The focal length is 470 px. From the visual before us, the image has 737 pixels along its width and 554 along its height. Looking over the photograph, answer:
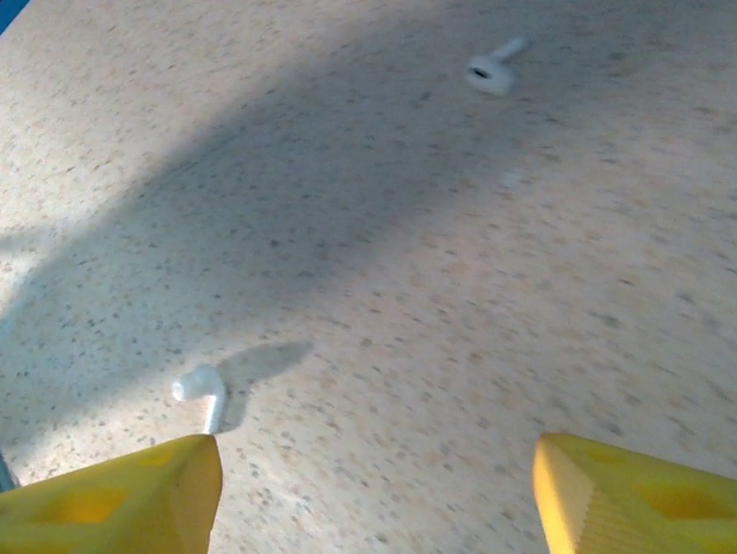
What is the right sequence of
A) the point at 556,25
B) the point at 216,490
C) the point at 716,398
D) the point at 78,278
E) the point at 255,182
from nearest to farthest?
the point at 216,490 < the point at 716,398 < the point at 556,25 < the point at 255,182 < the point at 78,278

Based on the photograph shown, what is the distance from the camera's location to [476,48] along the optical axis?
9.08 inches

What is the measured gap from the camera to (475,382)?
18.3 cm

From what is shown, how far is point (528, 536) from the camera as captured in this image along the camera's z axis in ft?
0.526

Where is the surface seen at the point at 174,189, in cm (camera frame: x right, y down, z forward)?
(-11.5, -5.2, 27.6)

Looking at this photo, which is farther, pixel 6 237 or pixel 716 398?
pixel 6 237

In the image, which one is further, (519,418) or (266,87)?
(266,87)

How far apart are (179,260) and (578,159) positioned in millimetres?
206

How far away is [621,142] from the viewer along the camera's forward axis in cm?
19.1

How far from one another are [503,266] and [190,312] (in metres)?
0.159

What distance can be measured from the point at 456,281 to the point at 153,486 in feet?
0.492

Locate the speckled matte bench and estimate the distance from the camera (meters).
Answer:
(463, 293), 0.195 meters

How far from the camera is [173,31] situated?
324 millimetres

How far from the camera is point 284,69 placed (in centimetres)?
27.4

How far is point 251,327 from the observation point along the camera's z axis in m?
0.227

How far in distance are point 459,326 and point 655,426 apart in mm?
76

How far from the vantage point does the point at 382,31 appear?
25.6 centimetres

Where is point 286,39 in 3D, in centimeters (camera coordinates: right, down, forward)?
(-4.9, -14.2, 28.1)
